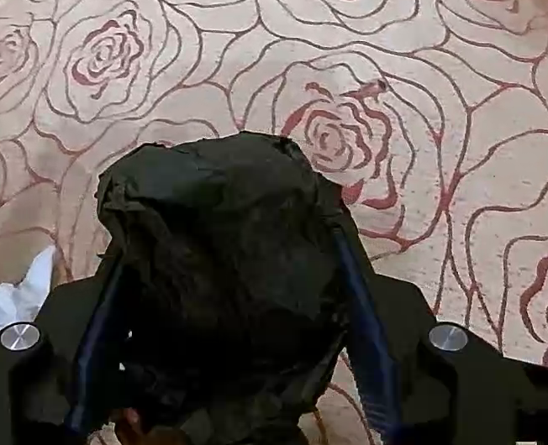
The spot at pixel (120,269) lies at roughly 10 centimetres from the camera.
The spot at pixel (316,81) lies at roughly 27 centimetres from the camera.
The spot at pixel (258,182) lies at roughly 10 centimetres from the camera.
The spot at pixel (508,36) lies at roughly 26 centimetres from the camera.
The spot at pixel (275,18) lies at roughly 30 centimetres from the camera.
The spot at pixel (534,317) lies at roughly 19 centimetres from the camera.
